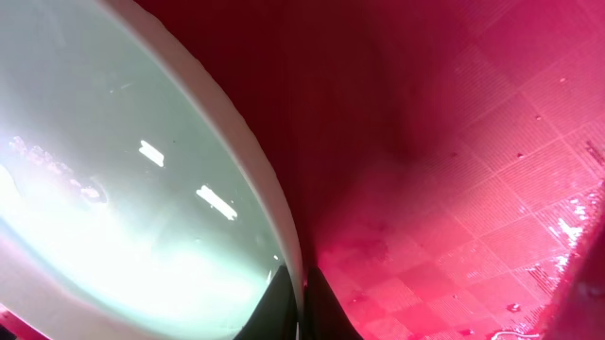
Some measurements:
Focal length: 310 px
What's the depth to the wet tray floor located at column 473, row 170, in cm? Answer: I'd say 6.7 centimeters.
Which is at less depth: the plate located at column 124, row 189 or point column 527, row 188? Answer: Point column 527, row 188, I think.
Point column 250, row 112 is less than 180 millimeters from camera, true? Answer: yep
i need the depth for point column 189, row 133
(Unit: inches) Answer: Looks like 3.2 inches.
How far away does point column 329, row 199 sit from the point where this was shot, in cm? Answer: 8.3 centimeters, roughly.
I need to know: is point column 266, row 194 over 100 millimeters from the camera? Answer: nope
